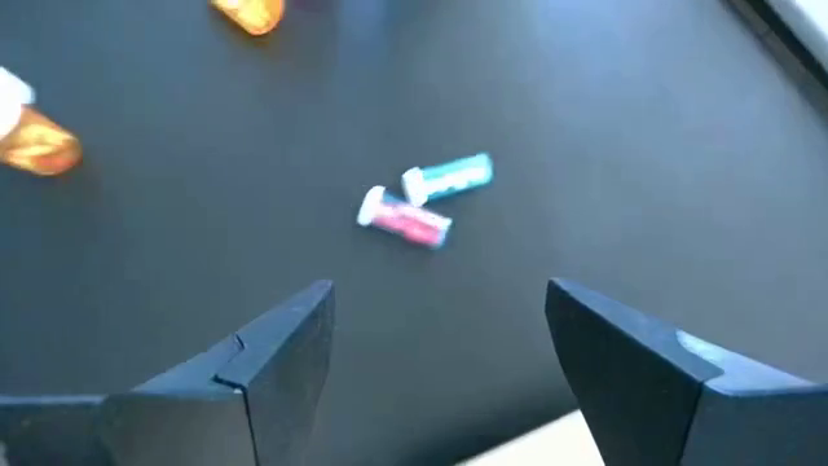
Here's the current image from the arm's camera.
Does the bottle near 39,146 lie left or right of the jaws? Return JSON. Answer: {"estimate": "left"}
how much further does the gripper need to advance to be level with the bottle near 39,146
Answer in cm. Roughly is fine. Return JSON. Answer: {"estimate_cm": 21}
